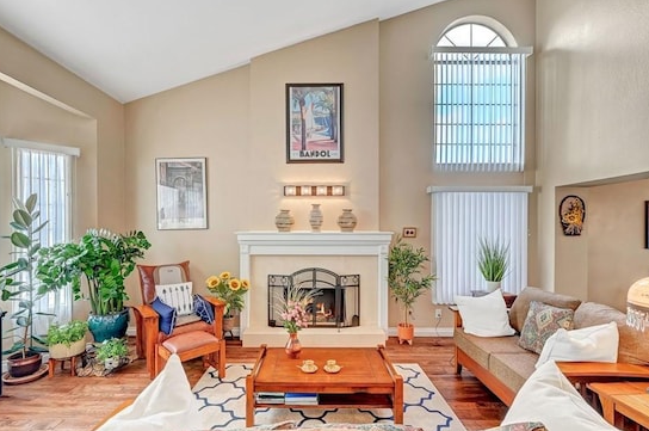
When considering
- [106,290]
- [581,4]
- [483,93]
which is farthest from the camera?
[483,93]

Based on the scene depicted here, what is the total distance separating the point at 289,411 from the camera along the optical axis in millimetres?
2621

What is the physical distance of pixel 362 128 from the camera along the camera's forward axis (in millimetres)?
4346

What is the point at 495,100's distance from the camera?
4595 mm

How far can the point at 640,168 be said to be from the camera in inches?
121

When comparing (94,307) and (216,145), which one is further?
(216,145)

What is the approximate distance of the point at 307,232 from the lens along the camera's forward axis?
13.7ft

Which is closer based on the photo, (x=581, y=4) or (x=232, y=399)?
(x=232, y=399)

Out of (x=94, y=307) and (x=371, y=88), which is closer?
(x=94, y=307)

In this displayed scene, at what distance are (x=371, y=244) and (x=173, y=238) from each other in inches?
102

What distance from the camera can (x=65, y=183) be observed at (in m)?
3.86

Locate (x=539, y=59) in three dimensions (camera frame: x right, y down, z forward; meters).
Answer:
(2.76, -2.00, 4.58)

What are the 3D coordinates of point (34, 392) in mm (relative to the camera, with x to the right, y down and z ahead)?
(-2520, 1531, 2809)

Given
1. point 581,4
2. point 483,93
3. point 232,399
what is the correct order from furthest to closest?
1. point 483,93
2. point 581,4
3. point 232,399

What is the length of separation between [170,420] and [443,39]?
5.17 meters

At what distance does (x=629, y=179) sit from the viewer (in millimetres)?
3536

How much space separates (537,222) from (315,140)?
10.0 feet

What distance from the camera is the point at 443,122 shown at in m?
4.58

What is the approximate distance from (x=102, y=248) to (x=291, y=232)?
6.60 ft

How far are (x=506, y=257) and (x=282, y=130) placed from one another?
10.8ft

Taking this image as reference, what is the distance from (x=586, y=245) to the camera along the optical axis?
4.21m

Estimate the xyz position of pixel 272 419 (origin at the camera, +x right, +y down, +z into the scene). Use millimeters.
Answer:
(-393, 1532, 2483)

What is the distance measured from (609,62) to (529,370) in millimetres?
3080
